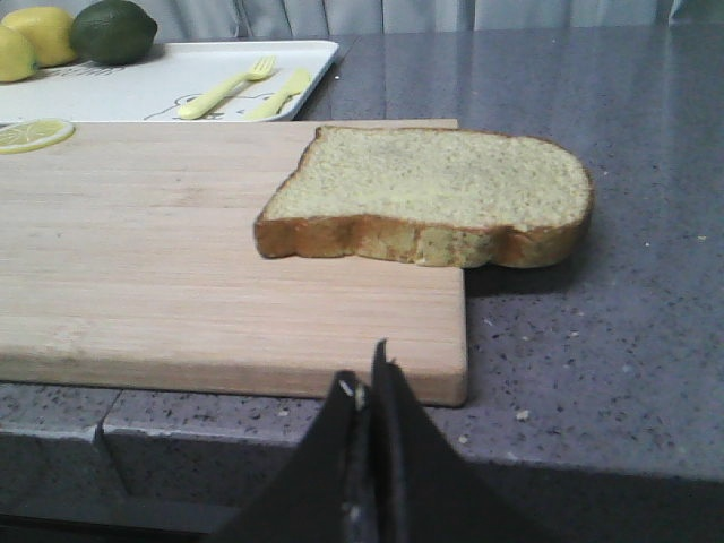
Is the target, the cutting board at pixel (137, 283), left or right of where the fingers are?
The cutting board? left.

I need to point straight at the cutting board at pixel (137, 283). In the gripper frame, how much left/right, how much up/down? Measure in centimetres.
It's 9.6 cm left and 2.1 cm down in the gripper's frame.

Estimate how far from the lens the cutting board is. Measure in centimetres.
Roughly 23.3 cm.

